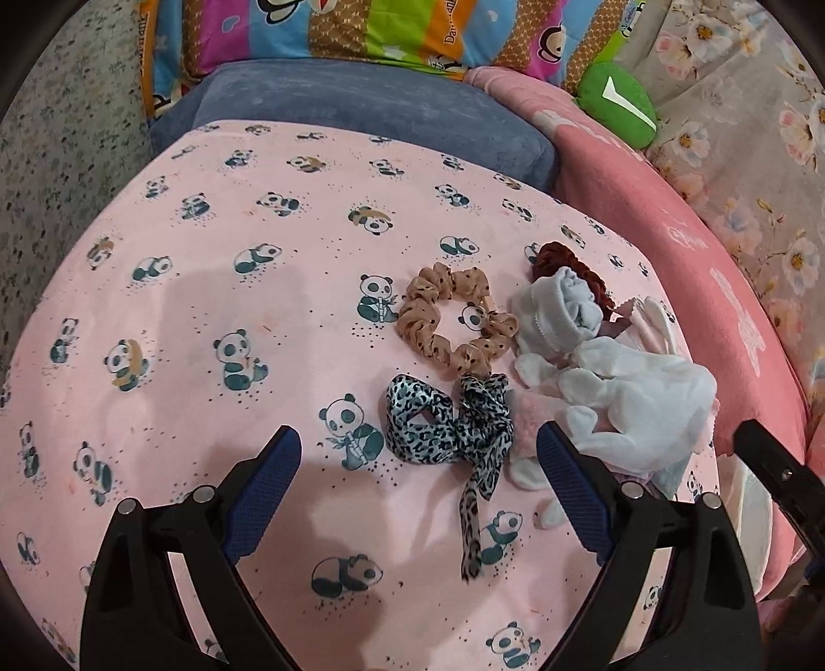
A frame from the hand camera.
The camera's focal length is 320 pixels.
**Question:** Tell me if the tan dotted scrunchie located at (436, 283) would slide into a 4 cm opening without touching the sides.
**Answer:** no

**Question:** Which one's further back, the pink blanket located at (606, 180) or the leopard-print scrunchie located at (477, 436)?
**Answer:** pink blanket

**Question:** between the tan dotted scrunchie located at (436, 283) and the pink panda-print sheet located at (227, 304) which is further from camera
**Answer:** tan dotted scrunchie

